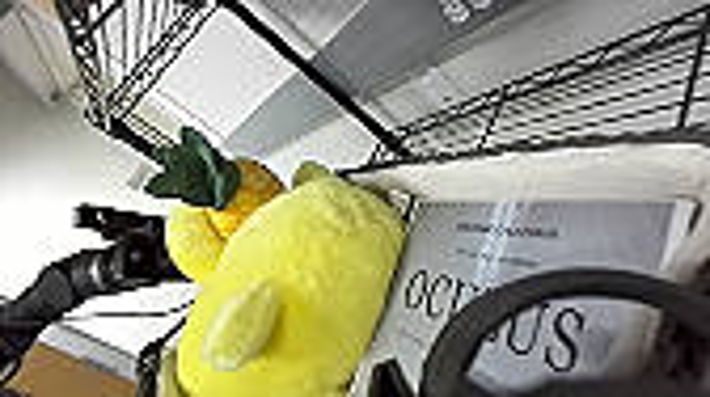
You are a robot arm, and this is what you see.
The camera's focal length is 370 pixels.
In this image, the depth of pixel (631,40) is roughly 0.457 metres.
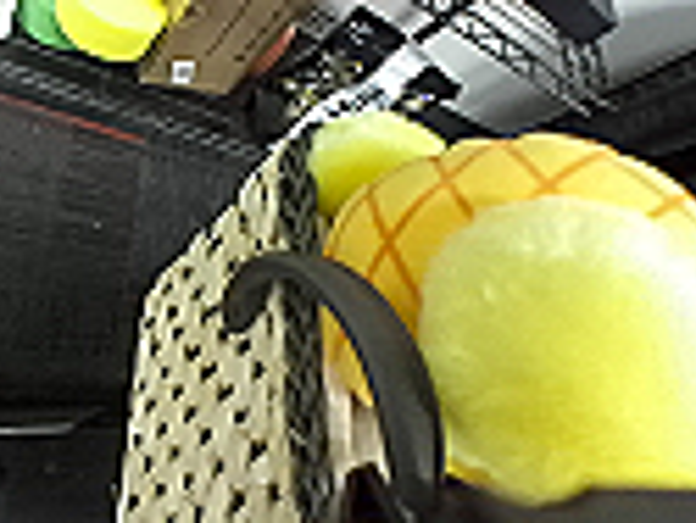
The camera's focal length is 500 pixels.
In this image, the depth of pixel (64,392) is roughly 0.696 metres.
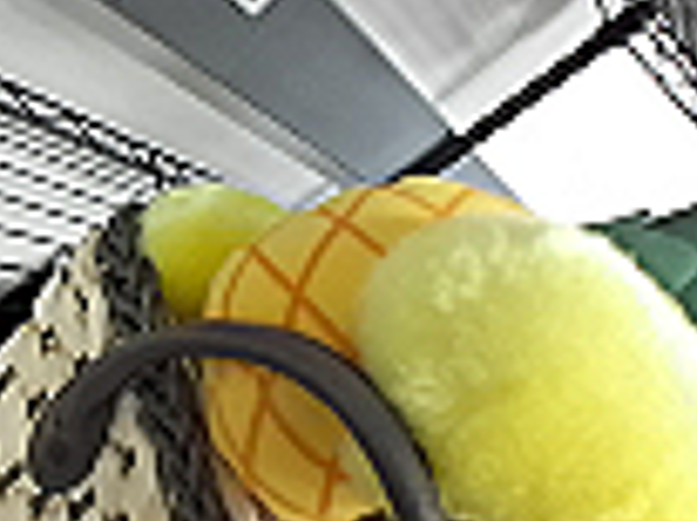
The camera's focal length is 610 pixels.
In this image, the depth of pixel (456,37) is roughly 0.702 metres.
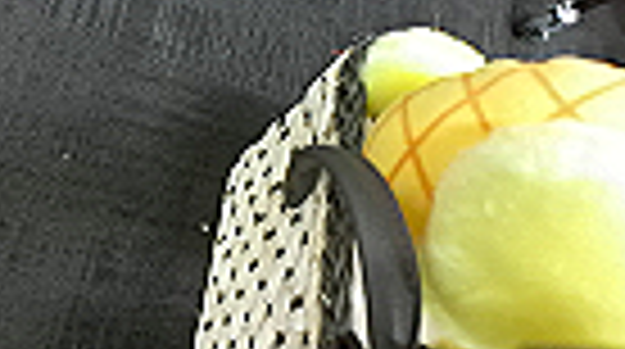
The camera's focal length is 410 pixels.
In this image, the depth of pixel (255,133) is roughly 0.520 metres.
